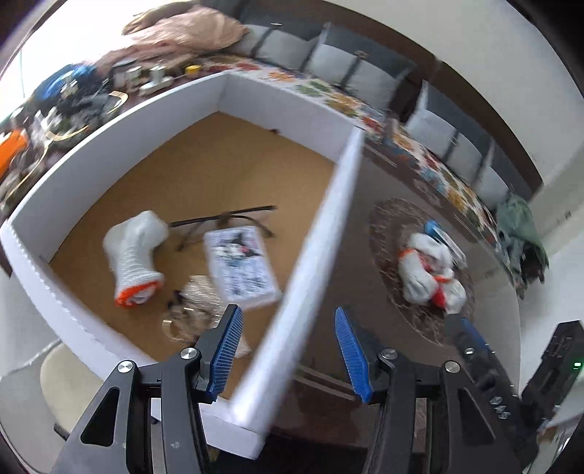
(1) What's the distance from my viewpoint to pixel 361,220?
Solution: That's 14.9 inches.
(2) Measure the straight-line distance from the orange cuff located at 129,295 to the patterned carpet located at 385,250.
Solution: It's about 14.8 inches.
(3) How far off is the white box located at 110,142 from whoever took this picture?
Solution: Its depth is about 7.9 inches.
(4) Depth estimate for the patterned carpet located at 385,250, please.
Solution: 14.3 inches, roughly.
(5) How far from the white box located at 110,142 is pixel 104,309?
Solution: It's about 8.3 inches.
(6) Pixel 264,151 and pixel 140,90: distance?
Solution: That's roughly 24.0 inches.
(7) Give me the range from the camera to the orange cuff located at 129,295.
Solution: The camera is 6.9 inches from the orange cuff located at 129,295.
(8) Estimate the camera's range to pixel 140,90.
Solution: About 19.6 inches.
